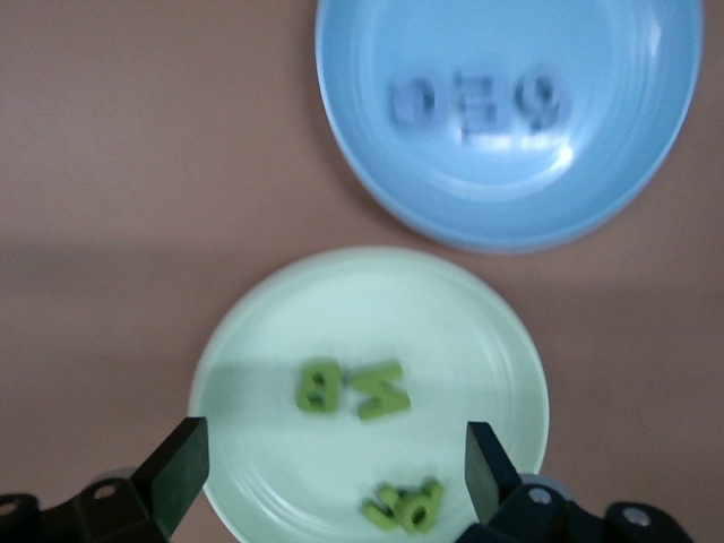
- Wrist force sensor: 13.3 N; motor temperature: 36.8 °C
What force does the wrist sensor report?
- The wrist sensor reports a force of 13.3 N.
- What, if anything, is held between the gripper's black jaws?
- Nothing is held
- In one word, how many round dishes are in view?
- Two
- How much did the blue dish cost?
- Can't tell from the photo
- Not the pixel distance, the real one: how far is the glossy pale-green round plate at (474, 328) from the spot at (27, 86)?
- 10.3 in
